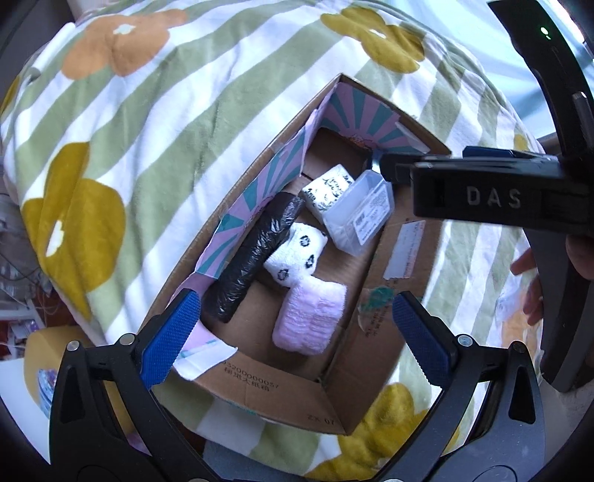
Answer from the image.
I want to know how far the open cardboard box is from the camera. Measure in inches. Roughly is fine. Answer in a sentence.
Looking through the camera, the open cardboard box is about 9in away.
what is distance of the blanket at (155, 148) to the camera
Measure in inches. Roughly is fine. Answer in a sentence.
The picture puts the blanket at a depth of 9in.
For a 1in opening, is the white spotted towel roll at (297, 255) narrow enough?
No.
Not the pixel distance, the real one: how far is the printed white packet at (329, 185) from the white spotted towel roll at (297, 255)? Measure in inches. Roughly is fine. Answer in a sentence.
In the real scene, the printed white packet and the white spotted towel roll at (297, 255) are separated by 4in, point to point.
how far is the pink towel at (312, 319) from the black plastic-bag roll at (256, 255) in real life
Measure in inches. Roughly is fine. Answer in a sentence.
The pink towel lies at a distance from the black plastic-bag roll at (256, 255) of about 3in.
